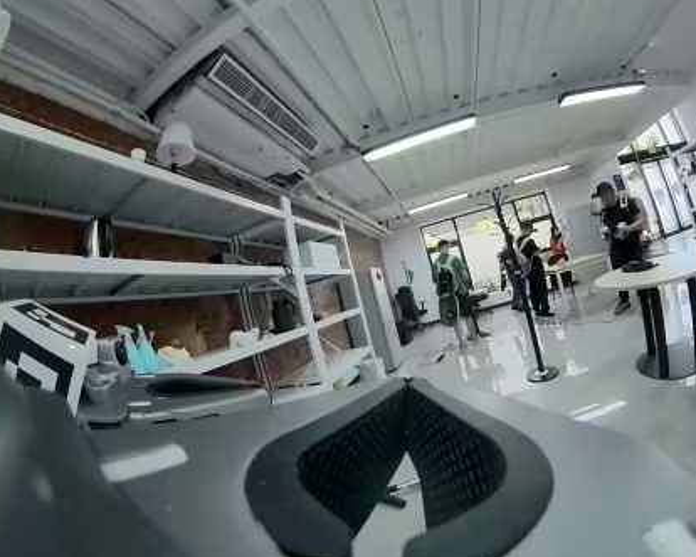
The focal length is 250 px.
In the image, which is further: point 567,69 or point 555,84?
point 555,84

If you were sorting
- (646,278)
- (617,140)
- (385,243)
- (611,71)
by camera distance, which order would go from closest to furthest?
(646,278) → (611,71) → (617,140) → (385,243)

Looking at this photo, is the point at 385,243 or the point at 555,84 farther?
the point at 385,243

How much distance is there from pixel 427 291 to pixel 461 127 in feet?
12.397

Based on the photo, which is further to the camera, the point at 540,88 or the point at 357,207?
the point at 357,207

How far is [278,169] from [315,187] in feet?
1.911

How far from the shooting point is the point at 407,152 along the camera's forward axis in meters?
3.046

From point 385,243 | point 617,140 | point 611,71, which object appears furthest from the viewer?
point 385,243

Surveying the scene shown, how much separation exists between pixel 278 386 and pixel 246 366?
291mm

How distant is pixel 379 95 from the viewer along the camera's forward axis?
1.956 m

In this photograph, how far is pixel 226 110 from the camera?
1503 millimetres

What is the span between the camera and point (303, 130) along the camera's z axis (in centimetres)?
201.0

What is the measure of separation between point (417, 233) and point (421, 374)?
3330mm

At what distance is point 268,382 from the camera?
197.1 centimetres

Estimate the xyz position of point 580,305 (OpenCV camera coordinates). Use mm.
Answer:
(3494, 475, 2863)

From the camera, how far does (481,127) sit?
8.390 ft

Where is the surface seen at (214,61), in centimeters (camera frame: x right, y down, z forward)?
(-86.6, -123.2, 120.5)

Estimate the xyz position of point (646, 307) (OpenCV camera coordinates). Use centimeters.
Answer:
(207.4, 25.0, 103.9)

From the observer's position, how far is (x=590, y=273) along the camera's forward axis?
3.861 m

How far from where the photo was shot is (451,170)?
3767mm

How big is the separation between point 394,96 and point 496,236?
4.000 metres

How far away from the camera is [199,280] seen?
1286 millimetres

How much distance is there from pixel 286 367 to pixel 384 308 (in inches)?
62.42
